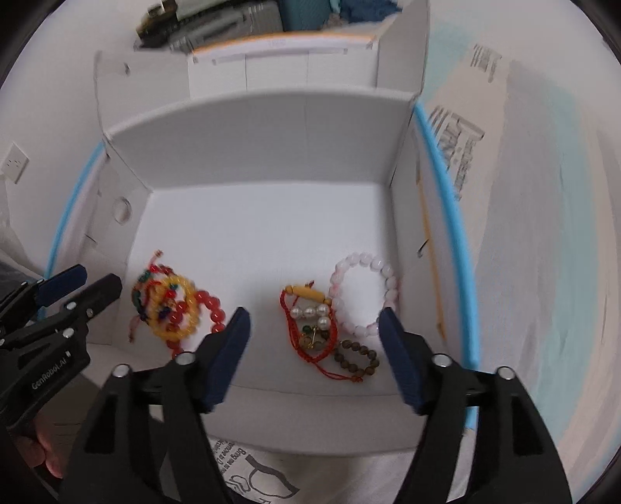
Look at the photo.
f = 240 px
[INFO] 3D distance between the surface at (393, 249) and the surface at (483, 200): 0.156 meters
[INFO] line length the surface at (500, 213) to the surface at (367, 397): 0.271 meters
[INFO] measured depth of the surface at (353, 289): 0.215 meters
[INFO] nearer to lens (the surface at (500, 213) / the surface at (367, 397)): the surface at (367, 397)
